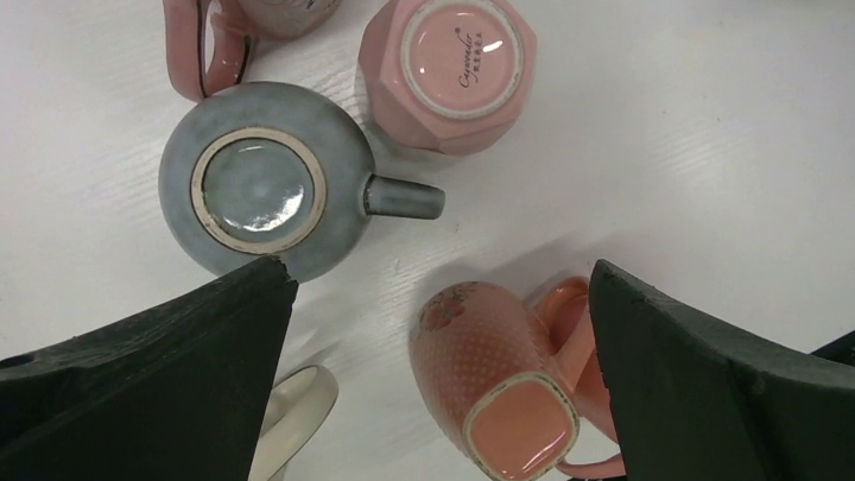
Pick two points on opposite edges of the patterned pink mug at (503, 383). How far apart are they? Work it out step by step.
True span: about 7.9 cm
Endpoints: (418, 385), (576, 383)
Apparent span = sqrt((576 - 418)^2 + (385 - 383)^2) = 158 px
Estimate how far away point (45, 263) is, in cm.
28.0
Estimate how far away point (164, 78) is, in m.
0.28
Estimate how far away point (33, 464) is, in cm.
6.1
